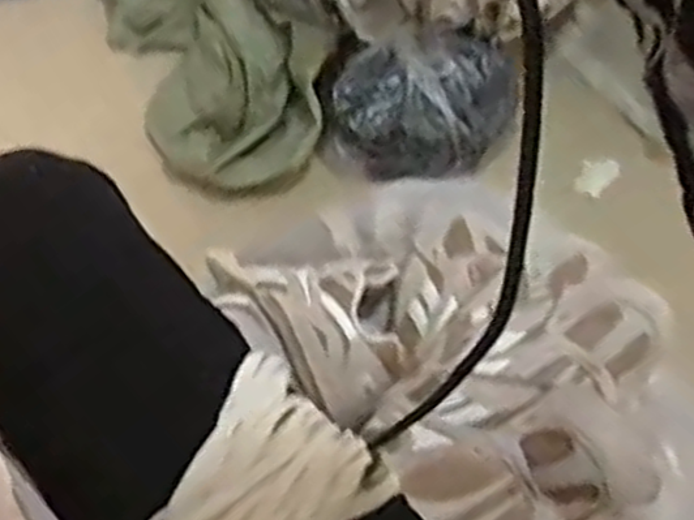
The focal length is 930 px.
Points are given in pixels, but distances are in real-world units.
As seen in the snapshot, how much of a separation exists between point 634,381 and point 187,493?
1.388 ft

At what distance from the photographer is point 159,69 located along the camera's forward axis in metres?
1.287

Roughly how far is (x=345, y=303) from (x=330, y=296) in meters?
0.015

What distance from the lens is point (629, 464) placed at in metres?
0.668

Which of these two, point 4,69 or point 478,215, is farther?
point 4,69

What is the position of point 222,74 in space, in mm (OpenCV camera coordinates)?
(-166, -245, 1204)

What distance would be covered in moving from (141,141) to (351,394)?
561 mm

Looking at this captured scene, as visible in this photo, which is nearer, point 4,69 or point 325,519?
point 325,519

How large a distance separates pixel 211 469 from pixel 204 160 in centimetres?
77.1

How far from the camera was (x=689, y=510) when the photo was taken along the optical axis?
0.759 meters

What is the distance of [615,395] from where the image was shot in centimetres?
78.5

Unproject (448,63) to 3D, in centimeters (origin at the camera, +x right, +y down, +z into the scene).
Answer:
(12.4, -24.8, 117.7)

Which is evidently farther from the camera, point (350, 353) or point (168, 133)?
point (168, 133)

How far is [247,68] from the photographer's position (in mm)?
1216

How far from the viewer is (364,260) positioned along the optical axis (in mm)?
969

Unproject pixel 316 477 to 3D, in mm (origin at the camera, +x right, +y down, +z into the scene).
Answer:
(-18, 113, 497)

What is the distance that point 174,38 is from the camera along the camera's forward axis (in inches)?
52.11

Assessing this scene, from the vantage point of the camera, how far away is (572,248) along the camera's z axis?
35.58 inches

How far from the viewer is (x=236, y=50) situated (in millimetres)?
1208

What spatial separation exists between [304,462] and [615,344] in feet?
1.183

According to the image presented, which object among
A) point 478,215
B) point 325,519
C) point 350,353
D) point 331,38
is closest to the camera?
point 325,519

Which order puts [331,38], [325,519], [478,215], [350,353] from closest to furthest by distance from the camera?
[325,519]
[350,353]
[478,215]
[331,38]

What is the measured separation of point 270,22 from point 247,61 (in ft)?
0.207
